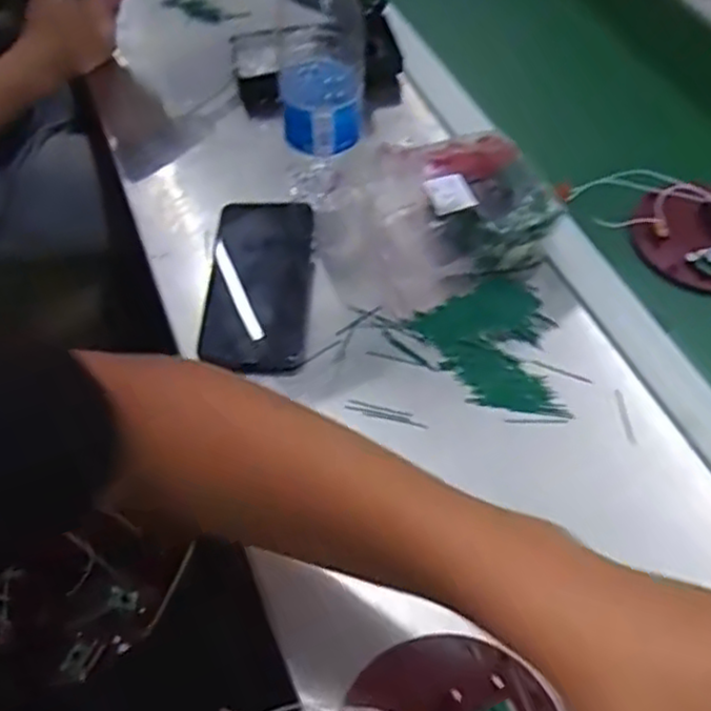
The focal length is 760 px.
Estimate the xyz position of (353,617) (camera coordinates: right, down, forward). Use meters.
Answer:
(-0.001, 0.183, 0.528)

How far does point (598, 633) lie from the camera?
0.261 m

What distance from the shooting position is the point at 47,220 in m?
0.971

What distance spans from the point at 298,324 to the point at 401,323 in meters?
0.077

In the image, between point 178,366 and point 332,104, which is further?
point 332,104

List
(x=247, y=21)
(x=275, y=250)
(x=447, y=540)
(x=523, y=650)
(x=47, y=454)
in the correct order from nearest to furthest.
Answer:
(x=523, y=650)
(x=447, y=540)
(x=47, y=454)
(x=275, y=250)
(x=247, y=21)

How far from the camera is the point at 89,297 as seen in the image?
1.035 meters

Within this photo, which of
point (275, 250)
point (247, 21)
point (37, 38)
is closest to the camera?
point (275, 250)

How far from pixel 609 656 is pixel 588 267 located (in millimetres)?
386

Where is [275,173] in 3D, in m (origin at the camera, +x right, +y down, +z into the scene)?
(-0.070, -0.159, 0.659)

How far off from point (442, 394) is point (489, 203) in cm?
15.2

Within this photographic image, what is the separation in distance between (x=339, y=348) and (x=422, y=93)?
36.5 cm

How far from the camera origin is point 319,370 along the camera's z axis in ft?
1.813

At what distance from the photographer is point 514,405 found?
531 millimetres

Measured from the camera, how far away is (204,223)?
0.651 m

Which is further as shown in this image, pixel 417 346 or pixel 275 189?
pixel 275 189

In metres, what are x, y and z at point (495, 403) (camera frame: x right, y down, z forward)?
(0.099, 0.034, 0.533)

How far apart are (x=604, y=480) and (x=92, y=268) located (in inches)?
29.97

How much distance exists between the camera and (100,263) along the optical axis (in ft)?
3.311

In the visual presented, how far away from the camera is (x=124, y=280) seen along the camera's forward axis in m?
1.021

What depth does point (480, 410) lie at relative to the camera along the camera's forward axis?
531 mm

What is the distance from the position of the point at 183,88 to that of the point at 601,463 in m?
0.669
